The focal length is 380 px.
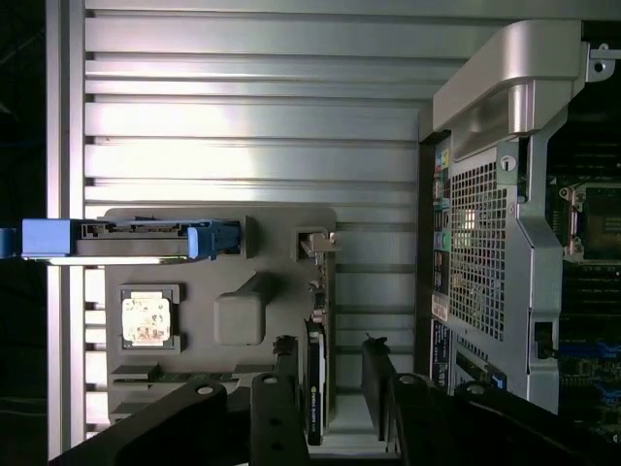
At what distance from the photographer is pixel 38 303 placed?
1.199m

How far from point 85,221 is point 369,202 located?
0.787 ft

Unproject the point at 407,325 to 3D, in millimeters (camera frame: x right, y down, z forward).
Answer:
(94, 85, 370)

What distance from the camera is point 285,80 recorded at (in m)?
0.362

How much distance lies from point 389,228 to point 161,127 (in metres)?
0.239

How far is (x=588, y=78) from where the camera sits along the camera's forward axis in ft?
0.657

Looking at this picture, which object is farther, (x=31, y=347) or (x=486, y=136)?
(x=31, y=347)

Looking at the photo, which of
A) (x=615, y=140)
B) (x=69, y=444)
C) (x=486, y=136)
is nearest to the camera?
(x=486, y=136)

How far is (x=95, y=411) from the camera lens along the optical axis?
0.371 metres

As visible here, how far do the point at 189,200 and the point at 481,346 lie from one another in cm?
27.7

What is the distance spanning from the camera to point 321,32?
36.0 cm

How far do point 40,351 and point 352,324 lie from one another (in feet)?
4.164

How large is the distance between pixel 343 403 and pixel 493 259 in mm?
216

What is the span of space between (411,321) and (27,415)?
1.426m

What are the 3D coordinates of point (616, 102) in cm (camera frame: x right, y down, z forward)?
(24.3, -10.7, 30.0)

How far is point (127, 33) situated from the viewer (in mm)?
362

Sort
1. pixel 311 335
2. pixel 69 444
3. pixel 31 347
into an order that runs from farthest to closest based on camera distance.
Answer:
pixel 31 347
pixel 69 444
pixel 311 335

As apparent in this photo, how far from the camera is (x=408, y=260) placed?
36.8 cm

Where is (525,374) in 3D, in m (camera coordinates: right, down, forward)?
(0.116, 0.073, 0.203)

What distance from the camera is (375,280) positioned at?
369 millimetres

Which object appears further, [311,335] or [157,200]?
[157,200]

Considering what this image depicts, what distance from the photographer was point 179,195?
1.199 ft

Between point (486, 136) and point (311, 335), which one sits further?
point (311, 335)
